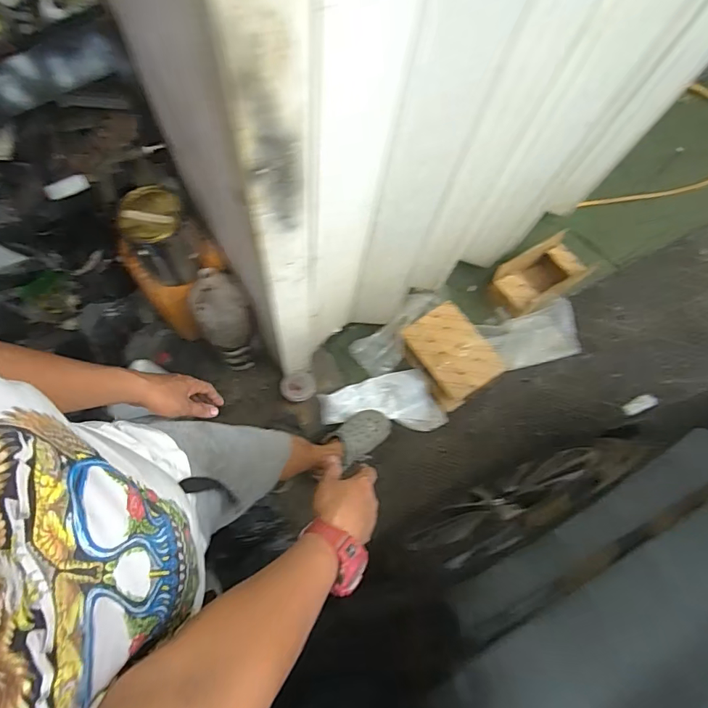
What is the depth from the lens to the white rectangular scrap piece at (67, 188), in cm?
112.8
